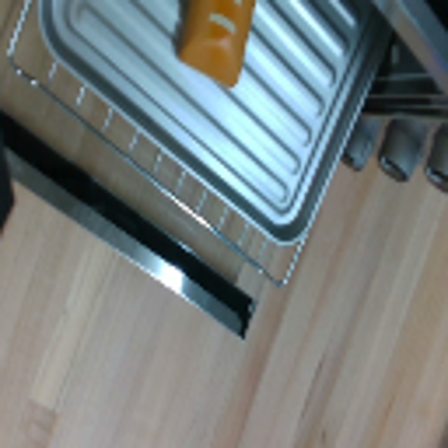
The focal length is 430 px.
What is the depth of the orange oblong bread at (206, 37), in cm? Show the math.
True size ~ 5.2 cm
Opposite edges: (181, 33), (246, 45)
Size in the image = sqrt((246 - 181)**2 + (45 - 33)**2) = 66 px
Distance from the camera = focal length * true size / size in the image = 430 * 5.2 / 66 = 33.9 cm
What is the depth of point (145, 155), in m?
0.439
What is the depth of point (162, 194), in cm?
45.0
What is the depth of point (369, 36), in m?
0.395
